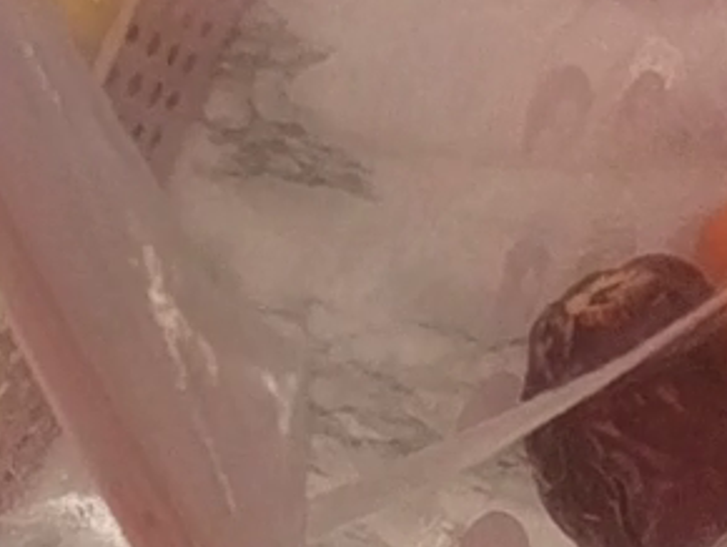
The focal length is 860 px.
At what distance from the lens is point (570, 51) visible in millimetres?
295

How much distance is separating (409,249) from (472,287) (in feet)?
0.086

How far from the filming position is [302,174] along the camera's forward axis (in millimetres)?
320

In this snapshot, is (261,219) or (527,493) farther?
(261,219)

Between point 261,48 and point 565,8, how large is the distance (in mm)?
116

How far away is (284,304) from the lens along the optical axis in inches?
12.65

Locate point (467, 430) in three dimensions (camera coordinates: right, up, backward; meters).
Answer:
(0.038, -0.056, -0.305)

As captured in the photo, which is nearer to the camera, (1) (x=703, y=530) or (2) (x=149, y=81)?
(1) (x=703, y=530)

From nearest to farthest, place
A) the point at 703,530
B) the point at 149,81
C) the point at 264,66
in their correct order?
1. the point at 703,530
2. the point at 149,81
3. the point at 264,66

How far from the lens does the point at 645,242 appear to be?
291 millimetres

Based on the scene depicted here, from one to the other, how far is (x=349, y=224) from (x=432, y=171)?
0.036 metres

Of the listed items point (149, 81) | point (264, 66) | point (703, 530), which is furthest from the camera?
point (264, 66)

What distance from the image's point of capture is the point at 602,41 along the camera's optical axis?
0.292 meters

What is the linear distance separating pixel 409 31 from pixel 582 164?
7.9cm

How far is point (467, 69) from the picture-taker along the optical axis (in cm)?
30.4

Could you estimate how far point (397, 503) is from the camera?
31.1cm

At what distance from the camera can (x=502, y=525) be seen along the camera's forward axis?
302 mm

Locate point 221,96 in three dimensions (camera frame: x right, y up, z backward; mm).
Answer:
(-54, 69, -328)

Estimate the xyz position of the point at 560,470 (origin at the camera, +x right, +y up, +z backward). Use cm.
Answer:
(7.0, -6.9, -29.6)

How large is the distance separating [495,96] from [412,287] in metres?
0.074

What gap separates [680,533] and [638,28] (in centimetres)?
17.6

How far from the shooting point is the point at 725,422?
0.272 meters
